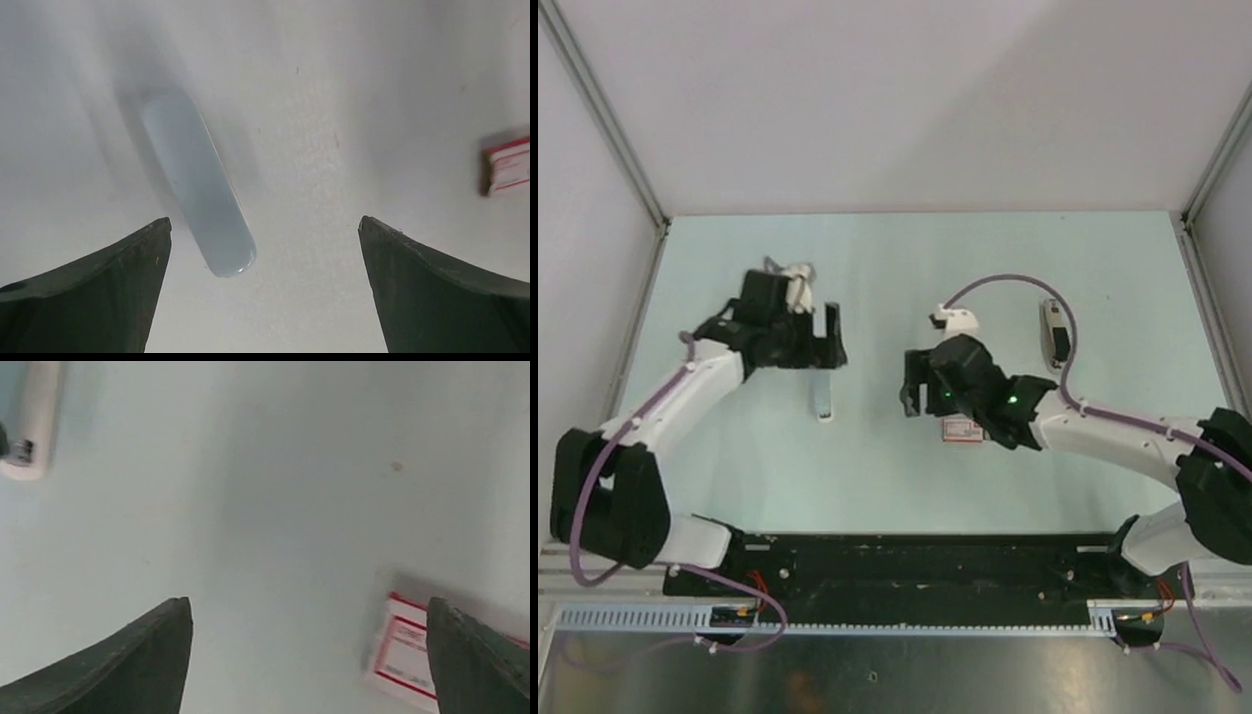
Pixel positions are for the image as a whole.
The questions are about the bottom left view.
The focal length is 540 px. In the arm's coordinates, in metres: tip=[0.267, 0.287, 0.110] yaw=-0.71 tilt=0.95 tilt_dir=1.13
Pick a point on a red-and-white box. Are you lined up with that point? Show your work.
Red-and-white box: pixel (416, 651)
Where the gripper would land if lowered vertically: (381, 592)
Error right in the image ≈ 0.016 m
Error up in the image ≈ -0.023 m
Image right, in the arm's axes = (cos(yaw), sin(yaw)) = (cos(-0.71), sin(-0.71)) = (0.758, -0.652)
Image up, in the arm's axes = (-sin(yaw), cos(yaw)) = (0.652, 0.758)
Move = error right · image right + error up · image up = 0.016 · (0.758, -0.652) + (-0.023) · (0.652, 0.758) = (-0.003, -0.028) m
Goal = tip + move = (0.267, 0.287) + (-0.003, -0.028) = (0.264, 0.259) m
Length of the move = √((-0.003)² + (-0.028)²) = 0.028 m
Lined up (within 0.02 m)? 0.028 ≥ 0.02, so no
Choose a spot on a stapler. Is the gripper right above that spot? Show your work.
Stapler: pixel (22, 365)
Where the gripper would land if lowered vertically: (381, 592)
Error right in the image ≈ -0.192 m
Error up in the image ≈ 0.119 m
Image right, in the arm's axes = (cos(yaw), sin(yaw)) = (cos(-0.71), sin(-0.71)) = (0.758, -0.652)
Image up, in the arm's axes = (-sin(yaw), cos(yaw)) = (0.652, 0.758)
Move = error right · image right + error up · image up = -0.192 · (0.758, -0.652) + 0.119 · (0.652, 0.758) = (-0.068, 0.215) m
Goal = tip + move = (0.267, 0.287) + (-0.068, 0.215) = (0.199, 0.502) m
Length of the move = √((-0.068)² + 0.215²) = 0.225 m
Lined up (within 0.02 m)? 0.225 ≥ 0.02, so no
